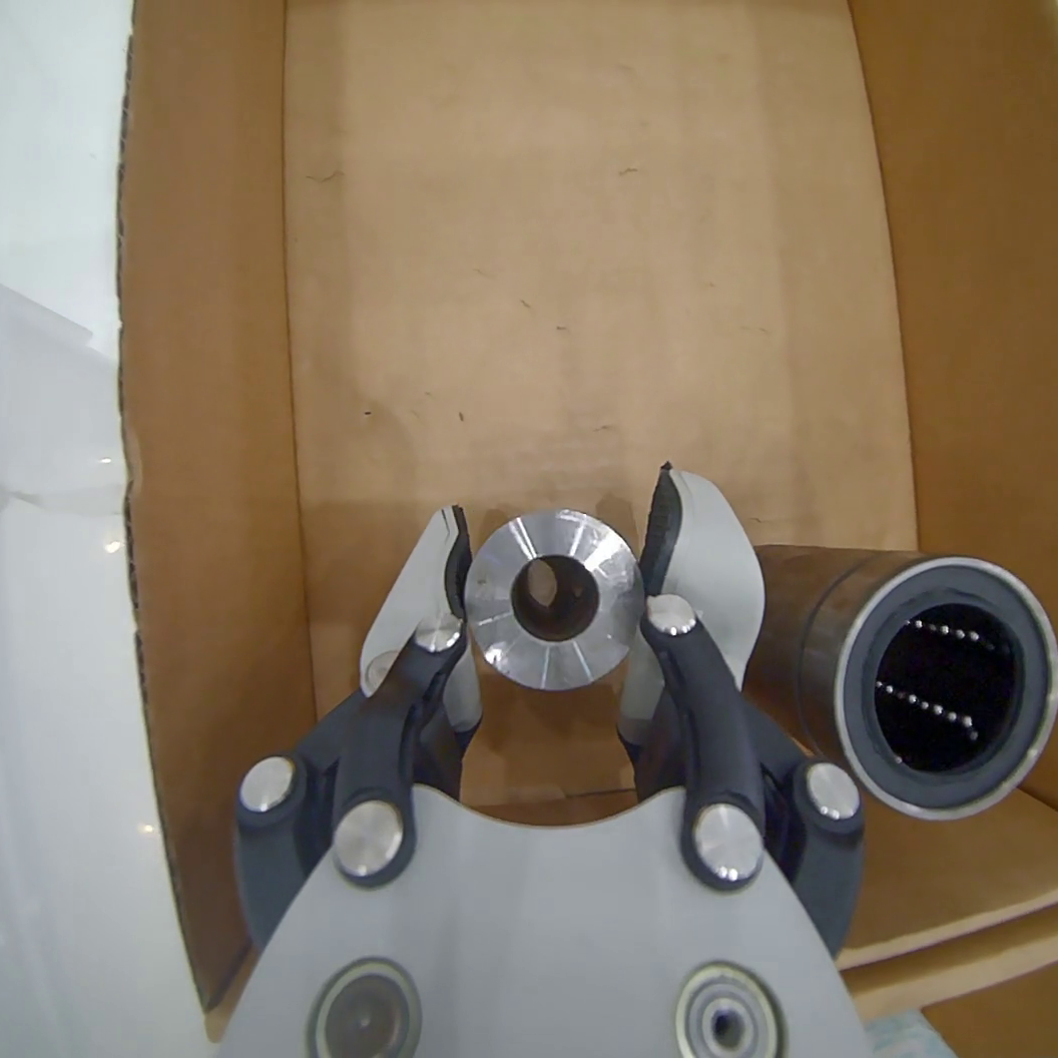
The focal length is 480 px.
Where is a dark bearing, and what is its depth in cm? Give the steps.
Location: (947, 682)
Edges: (894, 806), (913, 552)
Size in pixels = sqrt((913 - 894)^2 + (806 - 552)^2) = 255 px
True size: about 4.9 cm
Depth = focal length * true size / size in pixels = 480 * 4.9 / 255 = 9.2 cm
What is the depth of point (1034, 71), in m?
0.11
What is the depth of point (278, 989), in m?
0.04
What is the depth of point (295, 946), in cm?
4.8
